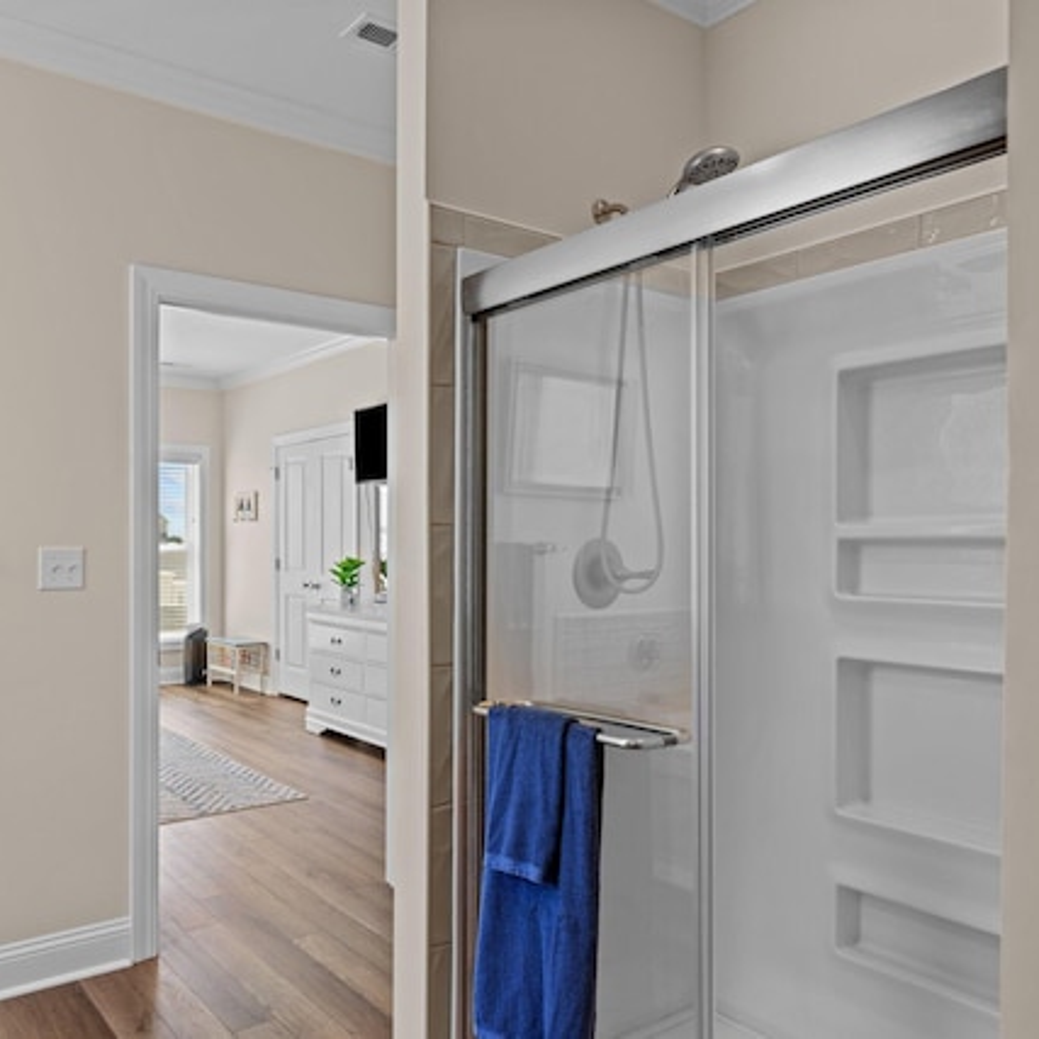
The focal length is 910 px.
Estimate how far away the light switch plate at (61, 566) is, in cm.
257.4
